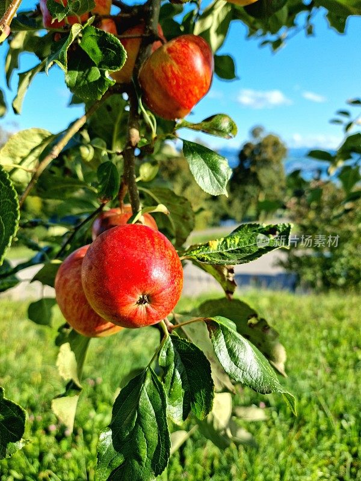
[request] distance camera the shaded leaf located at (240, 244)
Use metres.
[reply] 0.462 m.
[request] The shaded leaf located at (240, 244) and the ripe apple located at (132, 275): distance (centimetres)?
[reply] 8.6 cm.
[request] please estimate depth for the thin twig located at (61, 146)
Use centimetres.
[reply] 47.3 cm.
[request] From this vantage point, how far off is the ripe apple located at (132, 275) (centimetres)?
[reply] 43.0 cm.
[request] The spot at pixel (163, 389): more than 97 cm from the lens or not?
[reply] No.
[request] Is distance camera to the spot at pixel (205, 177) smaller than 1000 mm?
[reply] Yes.
